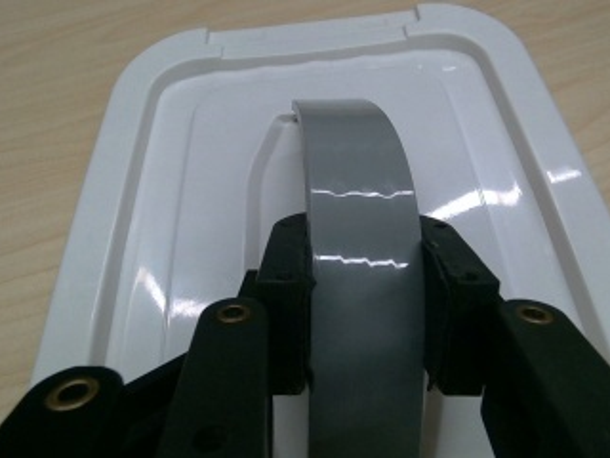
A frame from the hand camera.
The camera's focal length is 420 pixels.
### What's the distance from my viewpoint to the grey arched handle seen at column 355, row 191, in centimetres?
Looks like 9.5 centimeters.

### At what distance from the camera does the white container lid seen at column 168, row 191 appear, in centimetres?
About 16.8 centimeters from the camera.

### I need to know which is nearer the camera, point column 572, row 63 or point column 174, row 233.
I'd say point column 174, row 233.

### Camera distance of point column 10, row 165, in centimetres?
I'd say 18.7 centimeters.

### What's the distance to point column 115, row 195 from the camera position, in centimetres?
16.2 centimeters, roughly.

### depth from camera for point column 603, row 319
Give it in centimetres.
Approximately 12.9 centimeters.

